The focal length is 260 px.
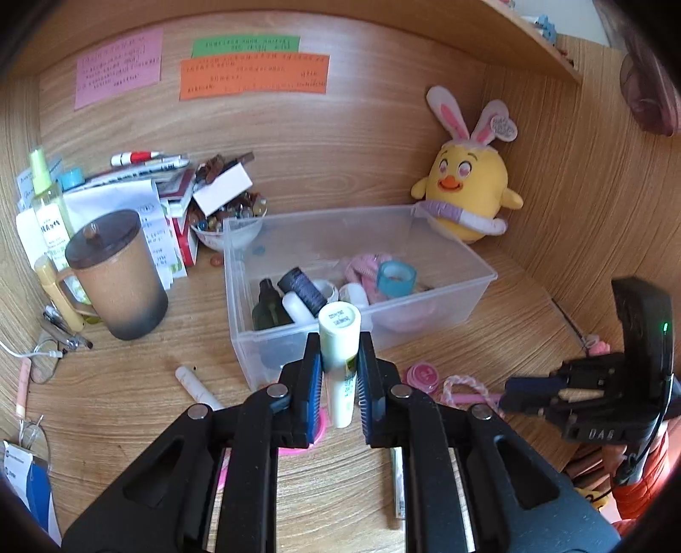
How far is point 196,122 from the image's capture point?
0.274 m

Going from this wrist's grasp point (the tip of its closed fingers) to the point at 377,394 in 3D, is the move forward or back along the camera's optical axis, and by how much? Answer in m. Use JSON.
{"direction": "back", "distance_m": 0.054}

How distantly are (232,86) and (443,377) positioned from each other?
432mm

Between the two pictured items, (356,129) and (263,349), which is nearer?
(263,349)

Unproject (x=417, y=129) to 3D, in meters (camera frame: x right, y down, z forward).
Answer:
(0.139, -0.262, 0.402)

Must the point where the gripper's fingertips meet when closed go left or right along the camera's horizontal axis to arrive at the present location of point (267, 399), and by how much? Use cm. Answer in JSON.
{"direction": "left", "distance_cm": 2.2}

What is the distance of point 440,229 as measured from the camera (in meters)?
0.311

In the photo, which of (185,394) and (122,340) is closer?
(185,394)

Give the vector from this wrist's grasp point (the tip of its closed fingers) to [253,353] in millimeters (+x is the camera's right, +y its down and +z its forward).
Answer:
(-59, 19, 36)

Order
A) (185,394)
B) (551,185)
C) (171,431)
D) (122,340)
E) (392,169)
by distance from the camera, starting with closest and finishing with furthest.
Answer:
(171,431) → (185,394) → (122,340) → (551,185) → (392,169)

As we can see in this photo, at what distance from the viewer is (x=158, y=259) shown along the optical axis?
10.42 inches

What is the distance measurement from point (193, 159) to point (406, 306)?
0.340 metres

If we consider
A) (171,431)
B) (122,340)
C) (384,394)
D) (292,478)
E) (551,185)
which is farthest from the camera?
(551,185)

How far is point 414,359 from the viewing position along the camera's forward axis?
0.243m

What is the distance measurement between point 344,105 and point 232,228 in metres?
0.251

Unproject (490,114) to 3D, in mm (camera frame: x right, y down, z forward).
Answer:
(269, -289, 346)

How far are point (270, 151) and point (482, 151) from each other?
0.333 meters

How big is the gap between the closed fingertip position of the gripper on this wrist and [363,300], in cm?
12.7

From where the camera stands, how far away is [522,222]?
0.381 m

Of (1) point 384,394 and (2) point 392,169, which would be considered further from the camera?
(2) point 392,169

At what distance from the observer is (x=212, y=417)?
6.6 centimetres

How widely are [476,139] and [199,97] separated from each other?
0.439m

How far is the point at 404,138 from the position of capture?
0.407m

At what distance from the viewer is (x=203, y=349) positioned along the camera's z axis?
0.223 metres

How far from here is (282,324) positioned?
0.204 meters

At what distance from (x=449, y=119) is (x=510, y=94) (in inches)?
5.65

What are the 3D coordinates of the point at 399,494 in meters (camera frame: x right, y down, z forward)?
(0.042, 0.155, 0.132)
